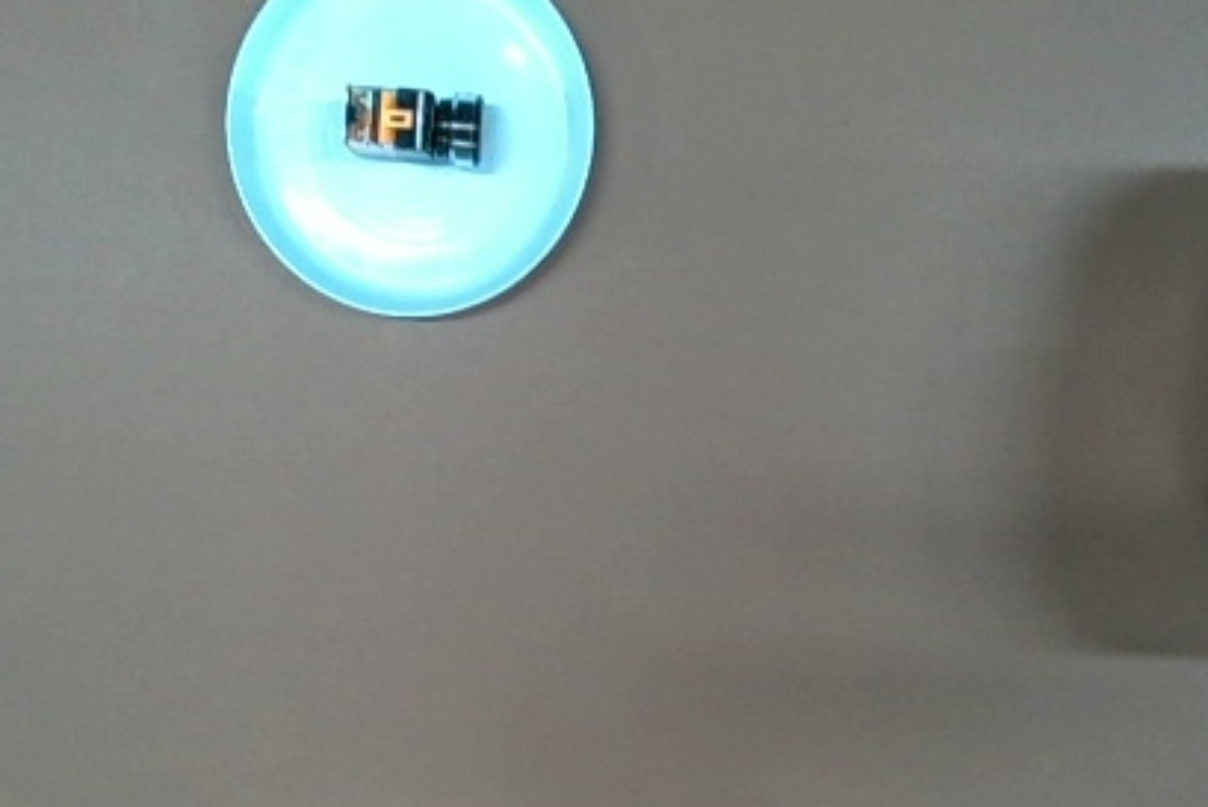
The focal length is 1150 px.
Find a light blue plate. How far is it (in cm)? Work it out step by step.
Location: (394, 10)
Edge pixels: (228, 124), (592, 124)
Size in the image = 592 - 228 = 364 px
Real size ≈ 18.3 cm
Depth = focal length · real size / size in the image = 1150 · 18.3 / 364 = 57.8 cm
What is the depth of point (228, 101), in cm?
56.9
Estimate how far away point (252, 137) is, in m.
0.581
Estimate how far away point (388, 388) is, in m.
0.612
